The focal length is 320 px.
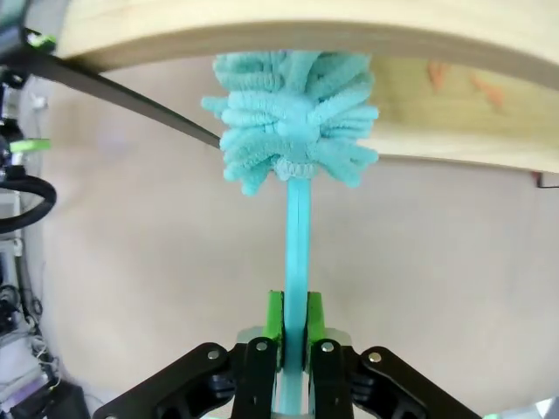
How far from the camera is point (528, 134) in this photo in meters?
0.204

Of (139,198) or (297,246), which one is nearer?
(297,246)

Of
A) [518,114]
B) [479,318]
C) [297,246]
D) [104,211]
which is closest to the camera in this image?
[297,246]

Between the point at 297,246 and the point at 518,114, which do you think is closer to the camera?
the point at 297,246

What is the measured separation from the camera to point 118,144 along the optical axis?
418mm

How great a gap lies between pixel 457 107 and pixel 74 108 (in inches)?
20.93

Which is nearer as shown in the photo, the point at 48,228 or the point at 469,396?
the point at 469,396

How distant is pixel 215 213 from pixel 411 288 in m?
0.279

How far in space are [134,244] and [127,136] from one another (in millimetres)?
159

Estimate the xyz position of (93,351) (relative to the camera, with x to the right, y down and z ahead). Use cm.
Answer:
(-33.0, 23.9, 45.7)

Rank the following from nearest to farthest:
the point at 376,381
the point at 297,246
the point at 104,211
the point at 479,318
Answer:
1. the point at 376,381
2. the point at 297,246
3. the point at 479,318
4. the point at 104,211

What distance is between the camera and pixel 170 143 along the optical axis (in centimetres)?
40.8

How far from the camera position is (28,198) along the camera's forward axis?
1.406 meters

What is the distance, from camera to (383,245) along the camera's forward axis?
0.386m

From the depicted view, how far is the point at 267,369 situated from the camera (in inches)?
3.69

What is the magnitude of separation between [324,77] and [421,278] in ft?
1.156

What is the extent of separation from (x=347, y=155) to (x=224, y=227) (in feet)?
1.027

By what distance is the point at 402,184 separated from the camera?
377 mm

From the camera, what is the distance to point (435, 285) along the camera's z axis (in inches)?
15.00

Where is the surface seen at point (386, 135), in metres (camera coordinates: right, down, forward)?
(0.080, -0.061, 0.220)

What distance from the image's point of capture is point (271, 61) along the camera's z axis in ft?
0.351

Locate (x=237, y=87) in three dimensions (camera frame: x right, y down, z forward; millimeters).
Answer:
(-16, -49, 112)

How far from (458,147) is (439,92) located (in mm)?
46
